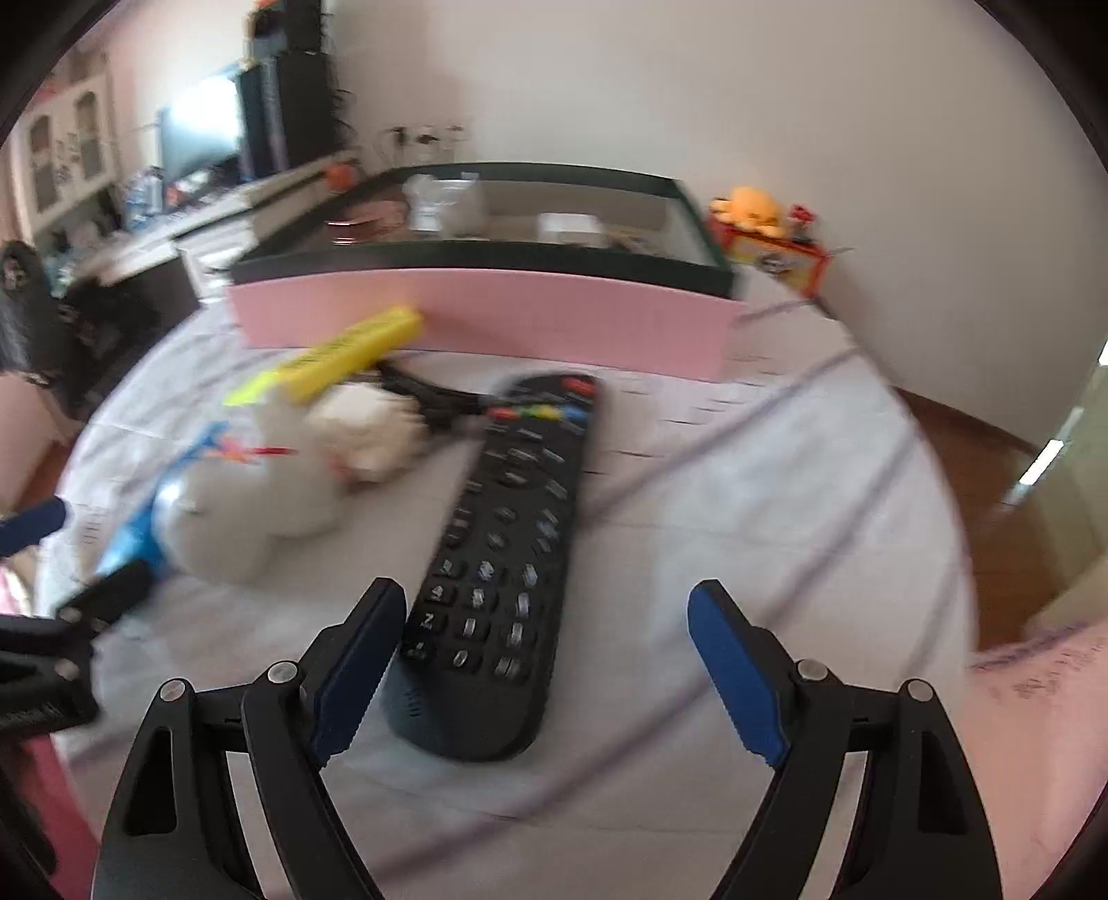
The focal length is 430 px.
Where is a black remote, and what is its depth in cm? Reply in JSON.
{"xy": [467, 682], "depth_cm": 9.9}
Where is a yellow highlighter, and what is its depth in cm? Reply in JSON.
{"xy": [305, 376], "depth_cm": 17.0}
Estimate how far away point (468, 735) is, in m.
0.091
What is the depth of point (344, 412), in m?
0.151
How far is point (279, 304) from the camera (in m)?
0.195
